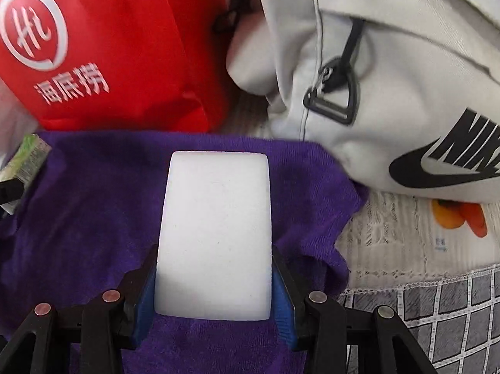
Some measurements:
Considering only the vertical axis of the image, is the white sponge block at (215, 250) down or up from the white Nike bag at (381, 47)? down
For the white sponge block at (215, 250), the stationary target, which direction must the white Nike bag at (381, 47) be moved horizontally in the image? left
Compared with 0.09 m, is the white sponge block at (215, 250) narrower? yes
